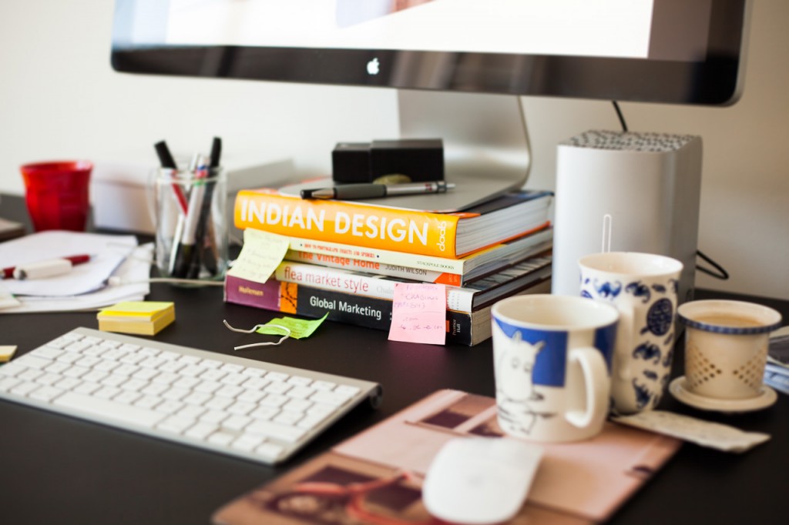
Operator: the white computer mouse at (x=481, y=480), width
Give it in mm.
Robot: About 56 mm.
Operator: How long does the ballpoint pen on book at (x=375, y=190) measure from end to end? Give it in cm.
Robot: About 13.7 cm.
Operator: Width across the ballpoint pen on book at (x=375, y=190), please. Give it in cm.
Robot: About 1.3 cm.
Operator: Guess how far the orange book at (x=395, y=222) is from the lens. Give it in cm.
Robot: About 110.7 cm.
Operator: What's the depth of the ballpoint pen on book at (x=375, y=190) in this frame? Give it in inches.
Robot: About 46.2 in.
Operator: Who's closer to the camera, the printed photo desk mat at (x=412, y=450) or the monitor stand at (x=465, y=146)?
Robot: The printed photo desk mat.
